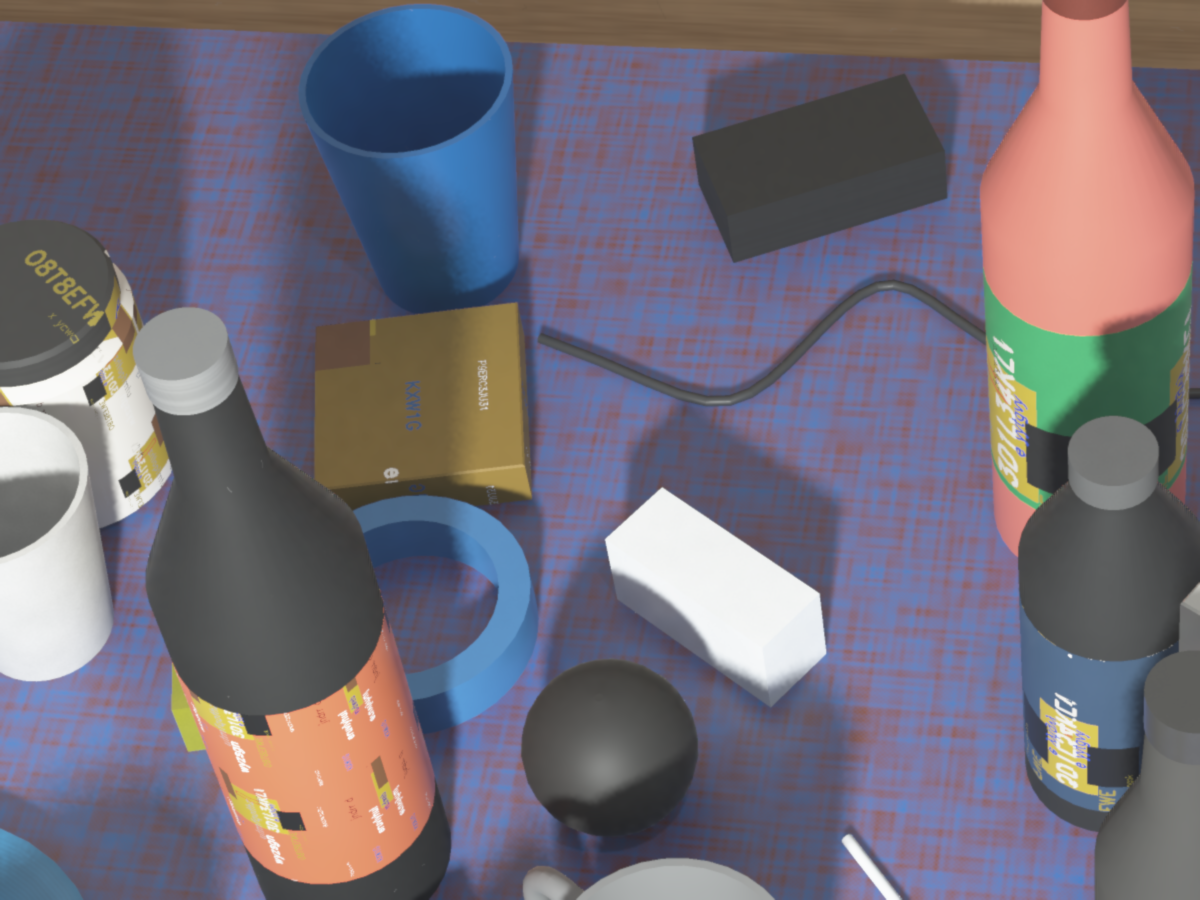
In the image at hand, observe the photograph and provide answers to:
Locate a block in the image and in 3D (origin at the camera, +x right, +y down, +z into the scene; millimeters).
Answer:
[717, 596], at (45, 56, 1247)

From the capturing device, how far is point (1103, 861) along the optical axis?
103.4cm

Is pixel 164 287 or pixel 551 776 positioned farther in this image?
pixel 164 287

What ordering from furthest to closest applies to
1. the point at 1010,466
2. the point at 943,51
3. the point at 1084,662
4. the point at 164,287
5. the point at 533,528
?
the point at 943,51, the point at 164,287, the point at 533,528, the point at 1010,466, the point at 1084,662

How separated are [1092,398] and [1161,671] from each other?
9.22 inches

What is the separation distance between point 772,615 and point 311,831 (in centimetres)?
20.1

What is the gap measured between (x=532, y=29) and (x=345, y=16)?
96mm

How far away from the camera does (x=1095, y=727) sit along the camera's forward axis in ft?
3.784

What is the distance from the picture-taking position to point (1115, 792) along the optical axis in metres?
1.184

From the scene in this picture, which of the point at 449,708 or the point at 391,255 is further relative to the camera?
the point at 391,255

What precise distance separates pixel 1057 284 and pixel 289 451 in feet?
1.232

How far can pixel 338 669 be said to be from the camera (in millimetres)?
1098

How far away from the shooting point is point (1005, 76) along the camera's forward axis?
145.9cm

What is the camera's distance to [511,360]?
1357 mm

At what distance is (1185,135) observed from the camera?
1.423 metres

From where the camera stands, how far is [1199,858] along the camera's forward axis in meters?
1.003

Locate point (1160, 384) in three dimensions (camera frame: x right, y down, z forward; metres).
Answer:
(0.207, -0.024, 1.197)

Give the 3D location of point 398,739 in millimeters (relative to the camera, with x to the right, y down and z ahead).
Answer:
(-72, 103, 1154)
